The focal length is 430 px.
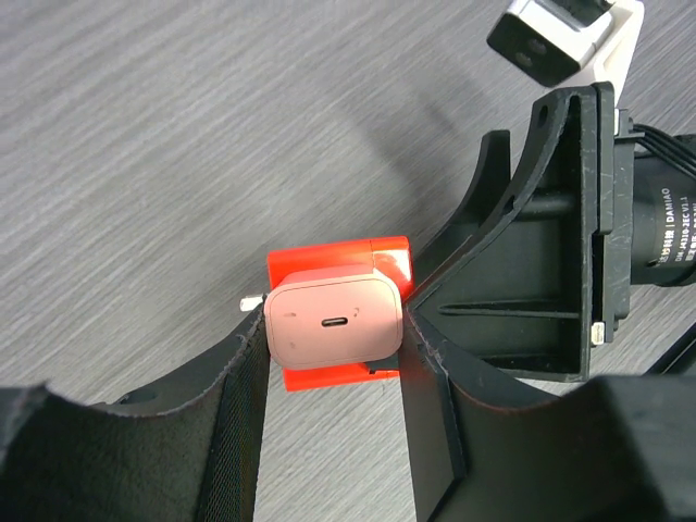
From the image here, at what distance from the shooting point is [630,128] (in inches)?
5.96

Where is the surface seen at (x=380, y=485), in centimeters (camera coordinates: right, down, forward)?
(2.0, 14.0, 26.7)

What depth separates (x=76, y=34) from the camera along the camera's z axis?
258 mm

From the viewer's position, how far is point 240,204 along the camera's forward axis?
26.6 centimetres

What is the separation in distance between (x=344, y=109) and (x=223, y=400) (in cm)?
23.9

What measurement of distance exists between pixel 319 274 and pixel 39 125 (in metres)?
0.220

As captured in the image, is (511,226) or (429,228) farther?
(429,228)

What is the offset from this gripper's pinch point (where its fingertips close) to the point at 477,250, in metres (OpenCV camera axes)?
(0.050, -0.023, 0.006)

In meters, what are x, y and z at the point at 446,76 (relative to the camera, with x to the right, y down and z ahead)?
(0.068, -0.130, 0.295)

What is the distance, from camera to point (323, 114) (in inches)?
10.99

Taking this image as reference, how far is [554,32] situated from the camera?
17.2 centimetres

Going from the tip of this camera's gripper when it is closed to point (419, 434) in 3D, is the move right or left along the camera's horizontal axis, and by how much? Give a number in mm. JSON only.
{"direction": "right", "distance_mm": 22}

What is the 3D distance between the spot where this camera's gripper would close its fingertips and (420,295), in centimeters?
3.4

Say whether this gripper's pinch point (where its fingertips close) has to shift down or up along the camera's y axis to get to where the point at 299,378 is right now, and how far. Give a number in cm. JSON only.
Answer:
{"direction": "down", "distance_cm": 3.0}

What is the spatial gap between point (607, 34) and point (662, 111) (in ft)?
0.673

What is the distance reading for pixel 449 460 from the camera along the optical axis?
0.081m

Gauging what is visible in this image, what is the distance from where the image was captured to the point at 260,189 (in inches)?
10.59

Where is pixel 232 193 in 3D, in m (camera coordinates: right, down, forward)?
(-0.073, -0.044, 0.266)

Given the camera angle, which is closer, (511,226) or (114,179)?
(511,226)

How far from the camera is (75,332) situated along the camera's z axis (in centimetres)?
24.6

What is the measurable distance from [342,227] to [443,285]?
0.123 m

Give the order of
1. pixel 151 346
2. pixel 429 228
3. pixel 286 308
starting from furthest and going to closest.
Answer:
pixel 429 228 > pixel 151 346 > pixel 286 308

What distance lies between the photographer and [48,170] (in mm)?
250

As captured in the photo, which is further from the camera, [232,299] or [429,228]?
[429,228]

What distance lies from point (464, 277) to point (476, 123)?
17.5cm

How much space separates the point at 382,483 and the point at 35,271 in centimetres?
24.4

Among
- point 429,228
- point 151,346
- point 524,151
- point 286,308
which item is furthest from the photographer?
point 429,228
